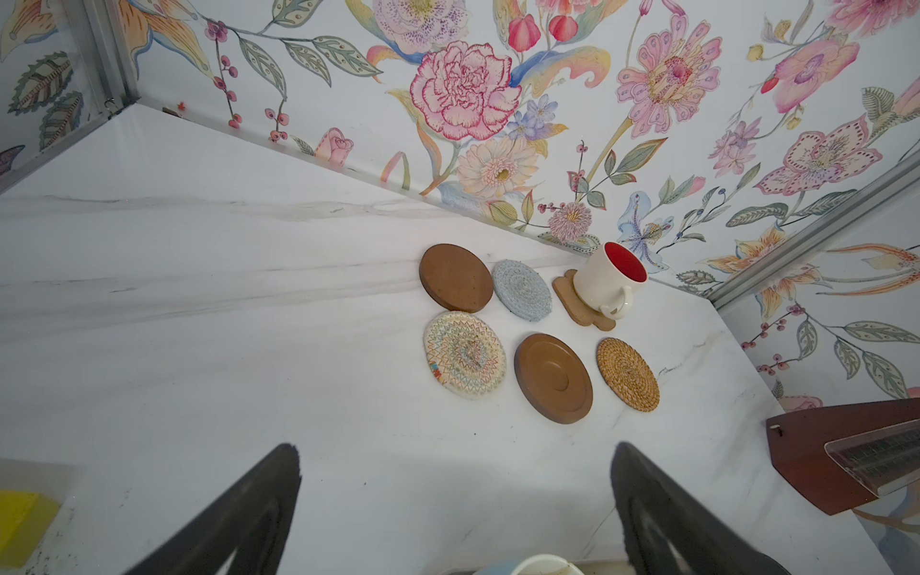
Q1. Swinging the camera left or right would put the white mug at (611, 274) farther from the centre of view. Which is it?
A1. left

Q2. To make the centring error on the white mug worse, should the camera be rotated right or left?
A2. left

